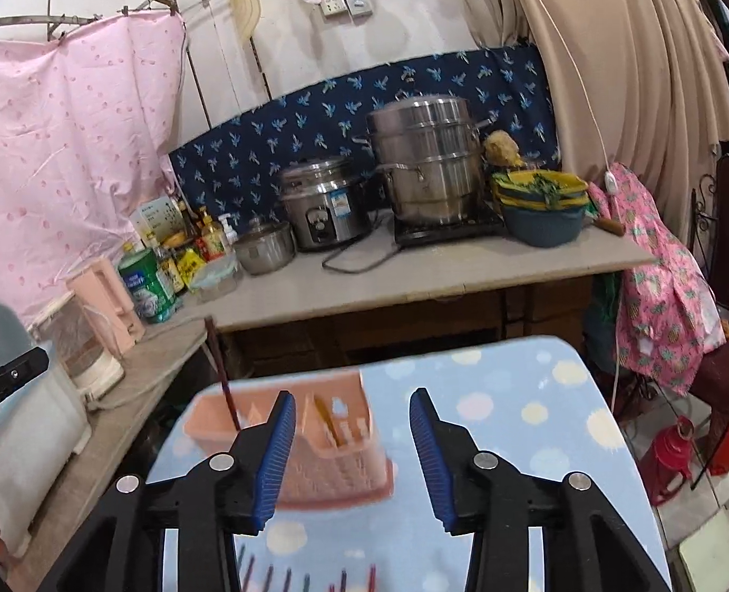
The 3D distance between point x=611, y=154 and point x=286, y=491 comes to 50 in.
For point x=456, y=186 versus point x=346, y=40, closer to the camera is point x=456, y=186.
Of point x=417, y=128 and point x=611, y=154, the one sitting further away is point x=611, y=154.
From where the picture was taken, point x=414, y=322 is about 31 in away.
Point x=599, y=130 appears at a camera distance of 30 in.
